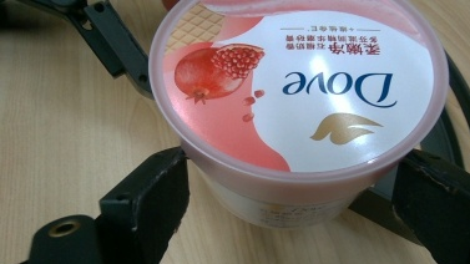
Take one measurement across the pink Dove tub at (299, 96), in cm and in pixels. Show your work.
Actual span ≈ 7.0 cm
Opposite edges: (163, 113), (439, 113)
Span in the image = 439 - 163 = 276 px
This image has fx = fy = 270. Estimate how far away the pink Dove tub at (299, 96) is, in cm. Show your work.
Depth = focal length · actual span / span in the image = 270 · 7.0 / 276 = 6.8 cm
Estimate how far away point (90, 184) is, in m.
0.194
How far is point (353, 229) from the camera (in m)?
0.198
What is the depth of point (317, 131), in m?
0.066
